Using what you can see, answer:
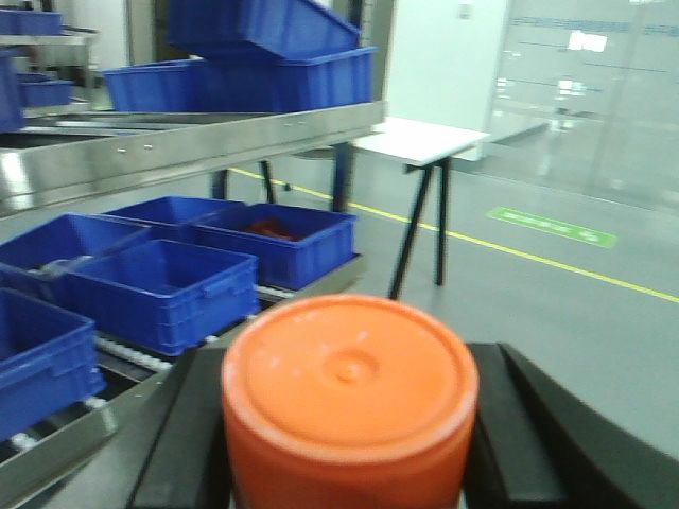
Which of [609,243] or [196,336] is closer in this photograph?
[196,336]

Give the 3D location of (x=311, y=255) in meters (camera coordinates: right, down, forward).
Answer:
(-0.104, 0.069, 1.906)

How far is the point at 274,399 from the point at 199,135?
3.149 feet

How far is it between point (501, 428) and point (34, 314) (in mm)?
1400

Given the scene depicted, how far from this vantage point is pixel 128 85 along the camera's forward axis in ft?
4.460

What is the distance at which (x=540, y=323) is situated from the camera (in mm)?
2413

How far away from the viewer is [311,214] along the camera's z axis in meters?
2.149

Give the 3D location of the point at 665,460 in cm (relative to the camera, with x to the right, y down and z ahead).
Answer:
(4.5, 3.1, 7.3)

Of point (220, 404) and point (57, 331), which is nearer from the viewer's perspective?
point (220, 404)

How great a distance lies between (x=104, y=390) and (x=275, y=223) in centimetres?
113.0

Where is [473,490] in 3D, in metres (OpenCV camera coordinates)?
(0.023, 0.043, 0.089)

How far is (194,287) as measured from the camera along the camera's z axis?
1472 mm

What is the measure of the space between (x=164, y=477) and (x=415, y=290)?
260.3 cm

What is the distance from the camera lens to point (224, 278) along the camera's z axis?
5.169 feet

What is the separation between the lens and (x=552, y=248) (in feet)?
10.743

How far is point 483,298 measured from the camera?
2.600m

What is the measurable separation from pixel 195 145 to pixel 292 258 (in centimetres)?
89.1

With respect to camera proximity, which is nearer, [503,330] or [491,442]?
[491,442]

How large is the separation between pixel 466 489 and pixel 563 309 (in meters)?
2.713

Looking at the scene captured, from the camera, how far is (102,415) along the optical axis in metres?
0.912

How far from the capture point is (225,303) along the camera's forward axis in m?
1.617

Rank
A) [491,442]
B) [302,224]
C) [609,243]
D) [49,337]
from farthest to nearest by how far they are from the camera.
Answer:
[609,243]
[302,224]
[49,337]
[491,442]

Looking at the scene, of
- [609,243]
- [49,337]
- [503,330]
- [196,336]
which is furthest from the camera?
[609,243]
